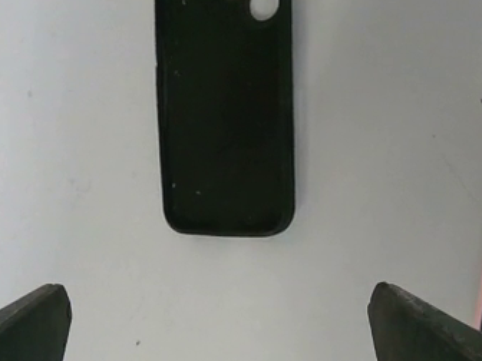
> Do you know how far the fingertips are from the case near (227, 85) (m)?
0.174 m
